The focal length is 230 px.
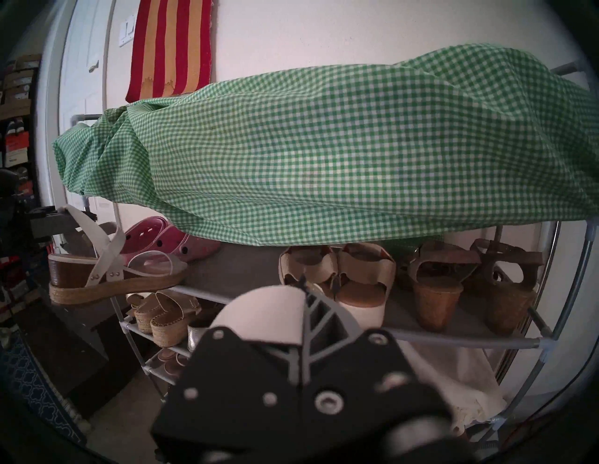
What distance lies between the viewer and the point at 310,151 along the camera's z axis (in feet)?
0.651

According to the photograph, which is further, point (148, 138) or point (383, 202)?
point (148, 138)

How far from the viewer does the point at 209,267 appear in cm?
46.6

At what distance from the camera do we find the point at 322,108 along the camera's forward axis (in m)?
0.176

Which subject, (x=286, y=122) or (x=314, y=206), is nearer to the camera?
(x=286, y=122)

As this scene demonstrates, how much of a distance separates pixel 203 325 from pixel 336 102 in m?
0.475

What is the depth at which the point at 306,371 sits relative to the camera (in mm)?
68

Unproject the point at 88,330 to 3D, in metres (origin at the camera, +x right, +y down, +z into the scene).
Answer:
(-0.844, 0.418, 0.755)

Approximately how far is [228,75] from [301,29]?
0.725 ft

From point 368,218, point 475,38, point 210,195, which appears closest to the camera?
point 368,218

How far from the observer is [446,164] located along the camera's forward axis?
0.538 feet

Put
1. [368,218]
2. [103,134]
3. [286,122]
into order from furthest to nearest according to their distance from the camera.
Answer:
1. [103,134]
2. [368,218]
3. [286,122]

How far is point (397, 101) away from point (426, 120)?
0.026 metres

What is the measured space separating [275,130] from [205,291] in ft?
0.950

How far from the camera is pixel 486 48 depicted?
0.123m

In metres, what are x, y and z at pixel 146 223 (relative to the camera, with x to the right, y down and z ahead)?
(-0.390, -0.010, 0.560)

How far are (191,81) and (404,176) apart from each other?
2.204 feet

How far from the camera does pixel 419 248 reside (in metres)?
0.312

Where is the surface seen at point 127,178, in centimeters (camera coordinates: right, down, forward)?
(-24.4, -7.1, 30.2)

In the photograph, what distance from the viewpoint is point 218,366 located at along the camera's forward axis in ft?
0.205

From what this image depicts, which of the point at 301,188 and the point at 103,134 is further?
the point at 103,134

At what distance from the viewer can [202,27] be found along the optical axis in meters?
0.532

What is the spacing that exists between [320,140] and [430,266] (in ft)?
0.777
